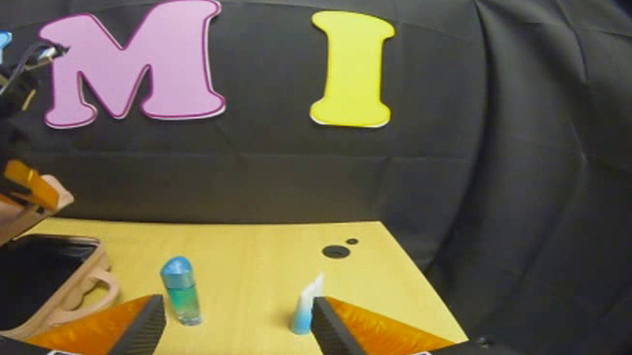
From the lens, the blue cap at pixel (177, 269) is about 0.319 meters away.
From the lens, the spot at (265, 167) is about 0.625 meters away.
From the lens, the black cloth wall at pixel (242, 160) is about 0.604 meters away.
